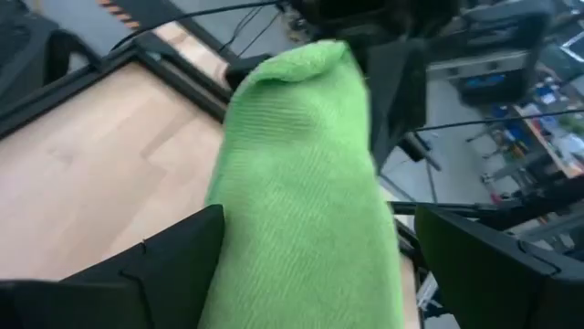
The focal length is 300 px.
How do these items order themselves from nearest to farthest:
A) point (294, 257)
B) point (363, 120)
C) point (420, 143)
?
point (294, 257), point (363, 120), point (420, 143)

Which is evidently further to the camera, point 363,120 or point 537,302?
point 363,120

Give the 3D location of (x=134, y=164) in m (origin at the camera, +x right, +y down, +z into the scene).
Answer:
(-0.218, -0.003, 0.400)

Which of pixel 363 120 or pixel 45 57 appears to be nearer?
pixel 363 120

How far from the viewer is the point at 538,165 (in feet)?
11.985

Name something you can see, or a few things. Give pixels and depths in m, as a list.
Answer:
- towel (301,183): 0.104 m

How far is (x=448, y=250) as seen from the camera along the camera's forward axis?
0.288 feet

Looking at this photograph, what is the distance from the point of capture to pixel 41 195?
315mm

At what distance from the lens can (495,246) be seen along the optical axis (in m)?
0.071

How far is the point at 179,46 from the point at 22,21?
0.239 m

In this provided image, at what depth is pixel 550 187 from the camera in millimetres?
523

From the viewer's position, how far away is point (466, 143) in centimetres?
433.7

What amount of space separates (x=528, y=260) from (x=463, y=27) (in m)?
0.144

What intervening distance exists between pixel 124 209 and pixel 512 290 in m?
0.393

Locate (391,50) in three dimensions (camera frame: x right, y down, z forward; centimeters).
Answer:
(5.1, -6.1, 15.5)

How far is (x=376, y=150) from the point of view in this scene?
0.141 m

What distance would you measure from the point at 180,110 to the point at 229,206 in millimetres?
447

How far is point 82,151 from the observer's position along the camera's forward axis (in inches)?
14.44
